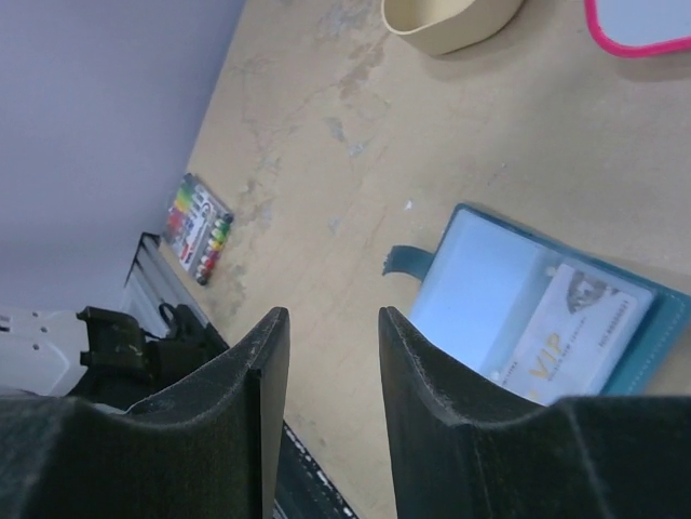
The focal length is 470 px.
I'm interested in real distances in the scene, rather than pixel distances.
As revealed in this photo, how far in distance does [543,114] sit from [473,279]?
4.47 inches

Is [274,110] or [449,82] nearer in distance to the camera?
[449,82]

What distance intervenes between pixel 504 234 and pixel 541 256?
0.085ft

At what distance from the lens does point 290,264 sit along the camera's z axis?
0.46m

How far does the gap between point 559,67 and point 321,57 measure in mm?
256

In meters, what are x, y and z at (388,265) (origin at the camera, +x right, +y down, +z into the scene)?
(0.028, 0.004, 0.313)

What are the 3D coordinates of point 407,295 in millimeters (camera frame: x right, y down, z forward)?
(46, 27, 352)

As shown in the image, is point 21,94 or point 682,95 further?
point 21,94

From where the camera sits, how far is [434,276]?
312 mm

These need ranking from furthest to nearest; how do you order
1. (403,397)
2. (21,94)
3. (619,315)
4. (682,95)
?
(21,94) > (682,95) > (619,315) > (403,397)

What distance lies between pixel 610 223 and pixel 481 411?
0.23 metres

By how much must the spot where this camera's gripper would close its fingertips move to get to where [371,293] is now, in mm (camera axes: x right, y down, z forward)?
(25, 10, 229)

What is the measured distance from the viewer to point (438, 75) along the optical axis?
0.36m

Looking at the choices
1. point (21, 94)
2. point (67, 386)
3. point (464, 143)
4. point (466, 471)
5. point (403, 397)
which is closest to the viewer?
point (466, 471)

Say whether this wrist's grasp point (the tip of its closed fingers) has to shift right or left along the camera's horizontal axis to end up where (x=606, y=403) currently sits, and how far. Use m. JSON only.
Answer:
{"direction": "right", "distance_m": 0.023}

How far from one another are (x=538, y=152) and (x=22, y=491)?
0.31 metres

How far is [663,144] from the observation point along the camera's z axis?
24.8 centimetres

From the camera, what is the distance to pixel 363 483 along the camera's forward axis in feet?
1.16

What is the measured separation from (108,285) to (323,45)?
0.50 metres

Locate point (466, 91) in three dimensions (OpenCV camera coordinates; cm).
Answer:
(8.8, -12.2, 34.3)

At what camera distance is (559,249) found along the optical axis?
0.27 meters

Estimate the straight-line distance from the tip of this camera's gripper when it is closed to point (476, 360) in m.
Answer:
0.17

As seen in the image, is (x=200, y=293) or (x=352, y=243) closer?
(x=352, y=243)

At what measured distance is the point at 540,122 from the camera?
29.9cm

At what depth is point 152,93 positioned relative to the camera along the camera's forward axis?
2.111 ft

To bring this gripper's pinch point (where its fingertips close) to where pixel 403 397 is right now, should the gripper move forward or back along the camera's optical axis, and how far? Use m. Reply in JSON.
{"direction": "back", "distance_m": 0.058}

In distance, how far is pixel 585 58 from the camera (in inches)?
11.21
